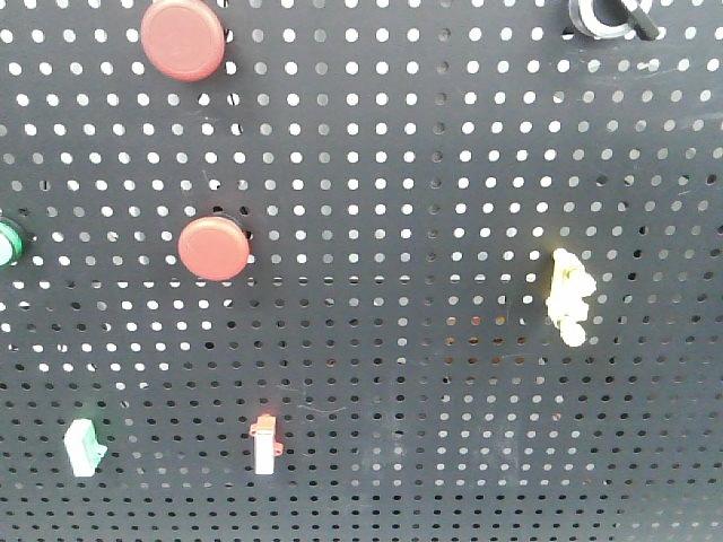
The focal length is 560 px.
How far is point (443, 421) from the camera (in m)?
0.40
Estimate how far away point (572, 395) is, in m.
0.39
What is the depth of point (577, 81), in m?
0.30
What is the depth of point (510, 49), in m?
0.29
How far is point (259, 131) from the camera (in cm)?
30.5
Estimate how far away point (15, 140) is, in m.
0.30
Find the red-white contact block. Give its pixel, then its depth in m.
(267, 447), 0.383 m
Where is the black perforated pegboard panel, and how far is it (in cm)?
(271, 270), 34.2 cm
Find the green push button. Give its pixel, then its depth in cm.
(11, 242), 31.7 cm
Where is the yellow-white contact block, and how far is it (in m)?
(572, 283), 0.309 m
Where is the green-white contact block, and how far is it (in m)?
(83, 447), 0.381 m
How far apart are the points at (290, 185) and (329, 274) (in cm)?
6.1
